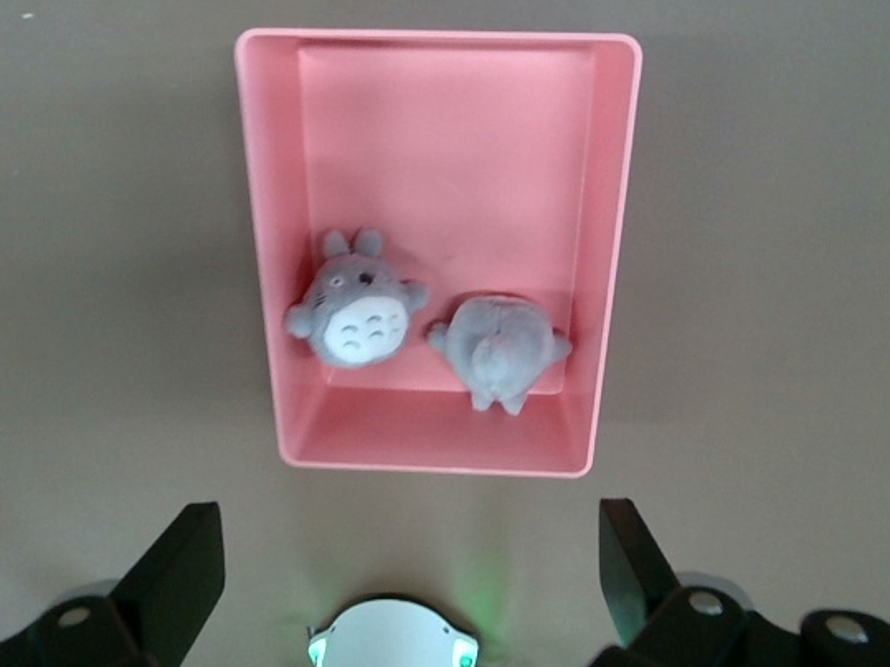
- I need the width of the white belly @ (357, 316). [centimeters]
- 6.5 cm or so.
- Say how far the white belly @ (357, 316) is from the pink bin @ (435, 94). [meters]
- 0.176 m or so.
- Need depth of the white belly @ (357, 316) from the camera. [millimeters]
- 478 mm, roughly.
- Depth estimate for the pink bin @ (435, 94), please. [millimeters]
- Approximately 479 mm.
